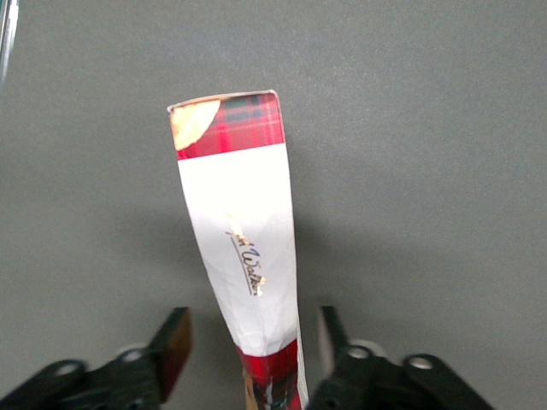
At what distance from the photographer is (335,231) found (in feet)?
0.687

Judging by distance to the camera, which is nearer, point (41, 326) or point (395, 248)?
point (395, 248)

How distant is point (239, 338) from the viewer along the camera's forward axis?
0.416 ft

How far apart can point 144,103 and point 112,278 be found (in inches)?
4.63

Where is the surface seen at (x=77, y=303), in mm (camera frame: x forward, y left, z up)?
(227, 137, -65)

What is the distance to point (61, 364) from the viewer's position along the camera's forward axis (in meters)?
0.103

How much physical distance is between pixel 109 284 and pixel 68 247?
0.037m

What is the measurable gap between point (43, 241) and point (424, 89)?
0.264 meters

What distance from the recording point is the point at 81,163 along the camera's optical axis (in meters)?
0.214

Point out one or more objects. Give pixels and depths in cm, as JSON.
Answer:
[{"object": "long carton", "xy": [243, 239], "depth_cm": 11.7}]

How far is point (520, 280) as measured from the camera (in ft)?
0.673

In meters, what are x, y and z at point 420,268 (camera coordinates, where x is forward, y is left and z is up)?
(0.209, -0.091, -0.037)

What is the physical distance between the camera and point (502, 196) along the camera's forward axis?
0.199 metres

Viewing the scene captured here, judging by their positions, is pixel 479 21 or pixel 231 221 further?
pixel 479 21

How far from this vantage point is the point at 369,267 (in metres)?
0.211

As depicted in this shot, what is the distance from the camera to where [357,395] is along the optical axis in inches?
3.31

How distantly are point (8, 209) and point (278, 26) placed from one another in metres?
0.213
